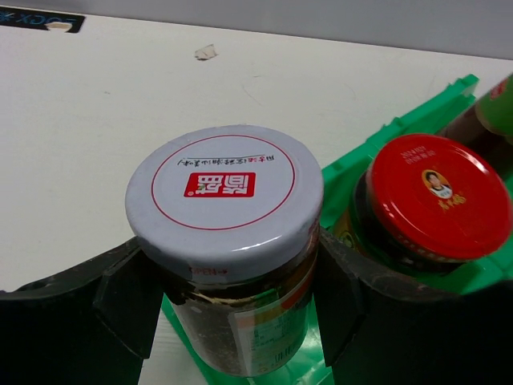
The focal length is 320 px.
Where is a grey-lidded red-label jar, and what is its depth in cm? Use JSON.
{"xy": [223, 202], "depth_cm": 9.4}
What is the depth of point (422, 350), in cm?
5.5
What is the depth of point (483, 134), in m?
0.176
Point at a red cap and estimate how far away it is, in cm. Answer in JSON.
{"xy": [437, 196], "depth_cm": 13.9}
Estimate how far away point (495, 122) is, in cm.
17.0
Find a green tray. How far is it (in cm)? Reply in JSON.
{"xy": [305, 369], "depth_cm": 21.9}
